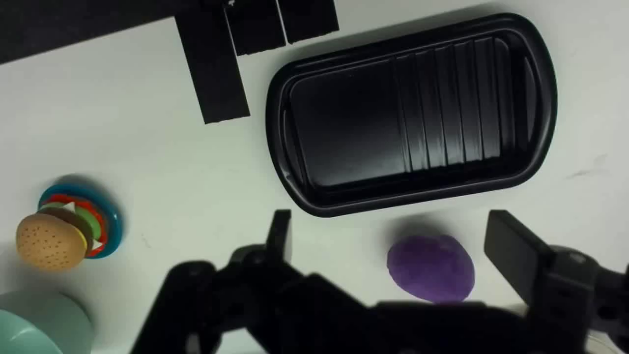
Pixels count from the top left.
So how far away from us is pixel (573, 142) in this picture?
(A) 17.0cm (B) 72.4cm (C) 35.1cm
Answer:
C
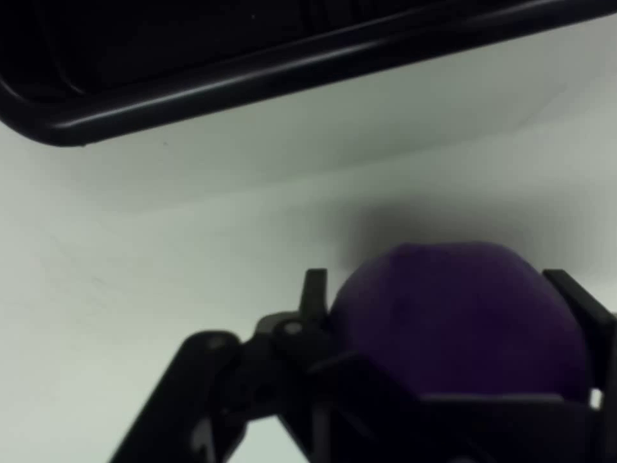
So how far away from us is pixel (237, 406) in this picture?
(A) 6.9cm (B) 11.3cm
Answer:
B
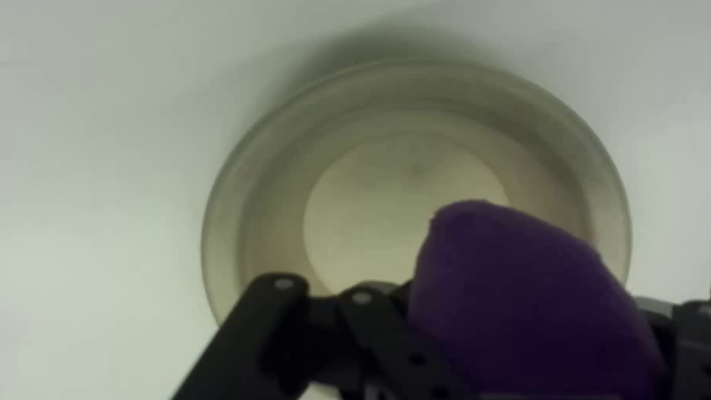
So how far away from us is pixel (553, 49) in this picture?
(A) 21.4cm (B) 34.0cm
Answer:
A
